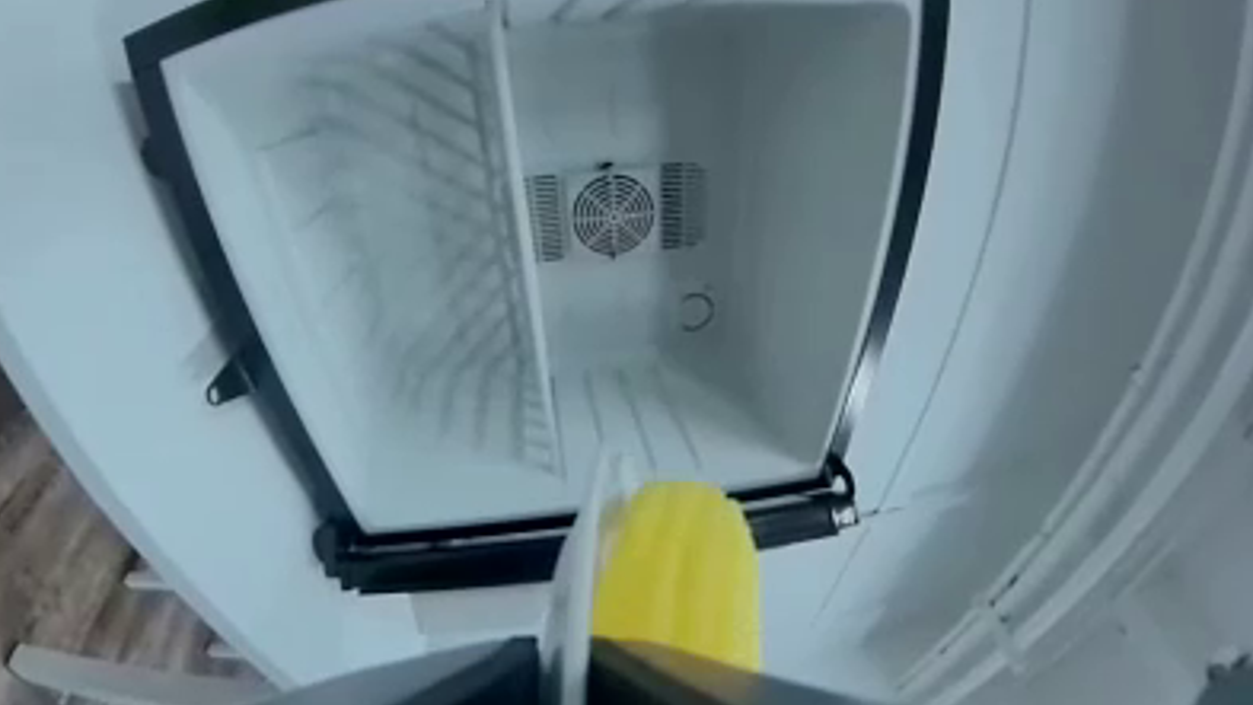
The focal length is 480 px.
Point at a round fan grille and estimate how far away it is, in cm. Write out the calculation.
Pixel: (613, 208)
Edge pixels: (584, 243), (642, 184)
Span in the image = √((642 - 584)² + (243 - 184)²) = 83 px
Real span ≈ 8.0 cm
Depth = focal length × real span / span in the image = 480 × 8.0 / 83 = 46.3 cm
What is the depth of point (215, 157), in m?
0.216
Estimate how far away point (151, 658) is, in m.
0.779
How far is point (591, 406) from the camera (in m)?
0.491
